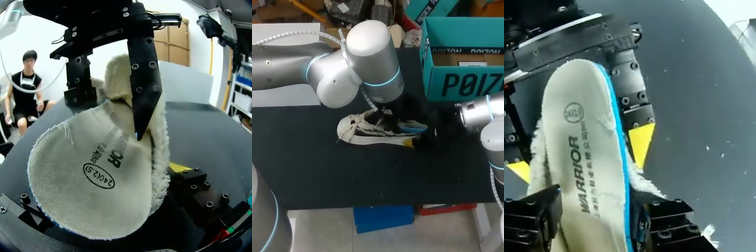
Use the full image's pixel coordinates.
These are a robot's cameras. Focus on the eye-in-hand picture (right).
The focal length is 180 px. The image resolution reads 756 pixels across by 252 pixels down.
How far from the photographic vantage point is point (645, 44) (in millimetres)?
177

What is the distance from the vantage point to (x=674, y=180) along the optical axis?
0.514 ft

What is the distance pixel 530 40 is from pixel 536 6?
0.102 ft

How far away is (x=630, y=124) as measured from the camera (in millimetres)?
122

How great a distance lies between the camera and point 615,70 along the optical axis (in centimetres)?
11.5

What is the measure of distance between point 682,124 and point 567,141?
10.5 centimetres

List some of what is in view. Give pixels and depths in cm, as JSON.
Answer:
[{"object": "insole", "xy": [580, 143], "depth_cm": 10.3}]

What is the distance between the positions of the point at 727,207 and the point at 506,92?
0.737 feet

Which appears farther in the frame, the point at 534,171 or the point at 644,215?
the point at 534,171

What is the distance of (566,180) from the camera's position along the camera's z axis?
0.345 feet

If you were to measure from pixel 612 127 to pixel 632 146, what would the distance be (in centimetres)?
3.4

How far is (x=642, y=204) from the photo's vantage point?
8.3 cm

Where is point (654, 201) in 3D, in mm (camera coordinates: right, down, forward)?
(14, 38, 87)

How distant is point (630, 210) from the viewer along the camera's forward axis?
0.299 ft

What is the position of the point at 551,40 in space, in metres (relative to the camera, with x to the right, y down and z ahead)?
(-0.044, -0.050, 0.090)

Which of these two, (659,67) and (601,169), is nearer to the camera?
(601,169)

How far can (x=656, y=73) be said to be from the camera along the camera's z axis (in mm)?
172
